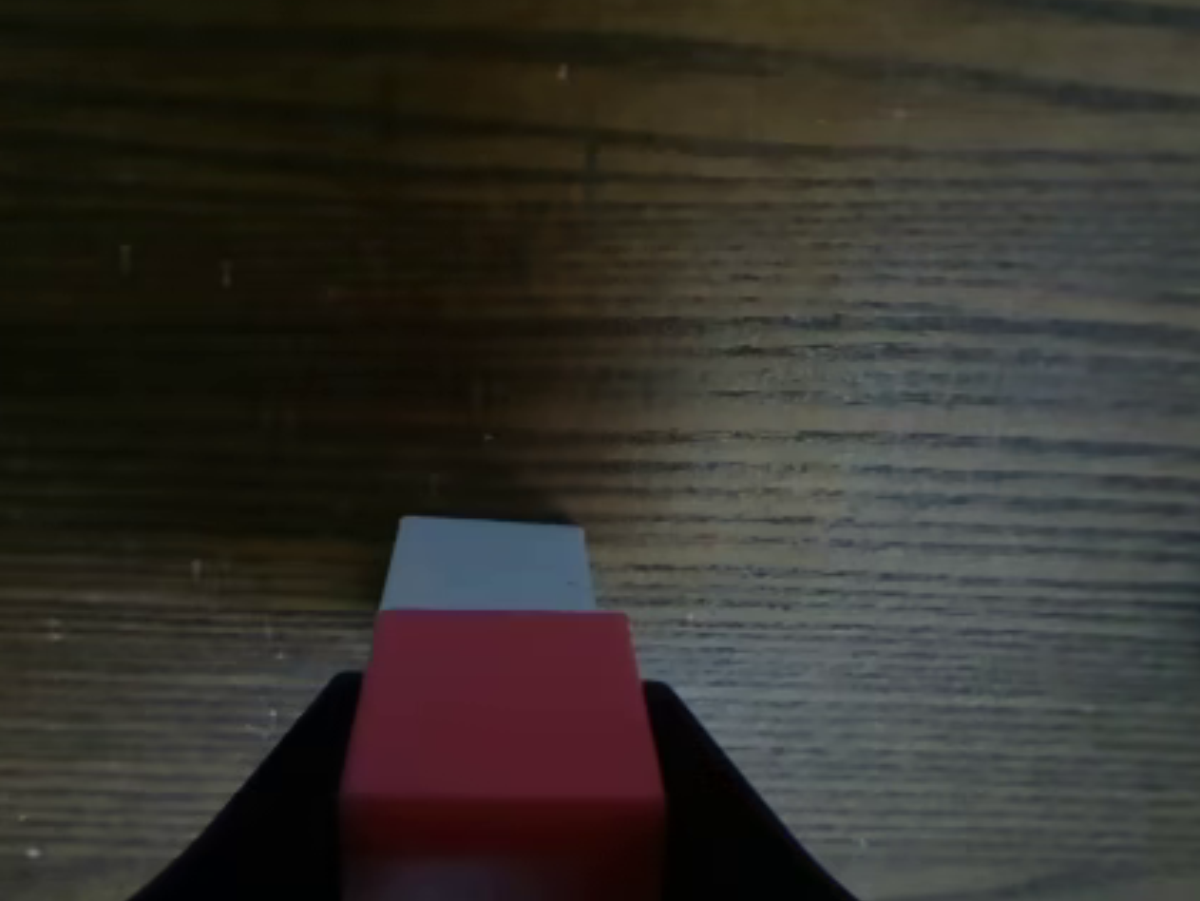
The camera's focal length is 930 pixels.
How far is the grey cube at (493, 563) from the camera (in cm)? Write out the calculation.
Actual size ≈ 2.5 cm
Edges: (392, 562), (589, 565)
Size in the image = sqrt((589 - 392)^2 + (565 - 562)^2) = 197 px
Distance from the camera = focal length * actual size / size in the image = 930 * 2.5 / 197 = 11.8 cm
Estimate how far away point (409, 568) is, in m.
0.12
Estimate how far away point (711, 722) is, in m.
0.14
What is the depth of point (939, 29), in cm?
11.1
